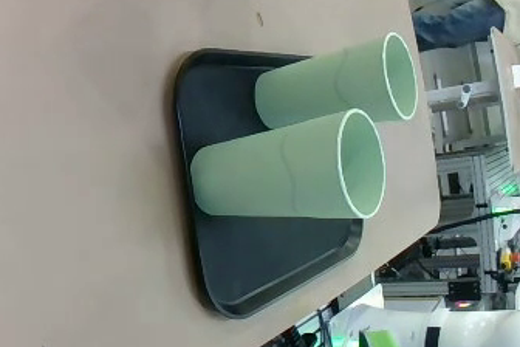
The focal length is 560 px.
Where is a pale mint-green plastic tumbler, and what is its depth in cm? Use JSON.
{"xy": [318, 166], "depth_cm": 40.9}
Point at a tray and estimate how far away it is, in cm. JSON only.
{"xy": [253, 259], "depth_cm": 56.9}
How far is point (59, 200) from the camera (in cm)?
40.2
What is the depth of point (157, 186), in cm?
48.1
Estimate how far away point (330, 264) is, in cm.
67.0
